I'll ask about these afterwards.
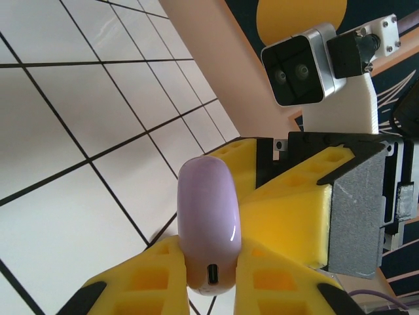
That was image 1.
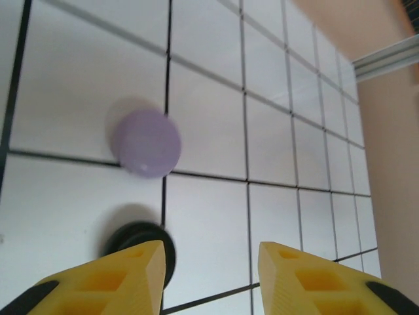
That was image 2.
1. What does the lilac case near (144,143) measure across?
1.9 inches or so.
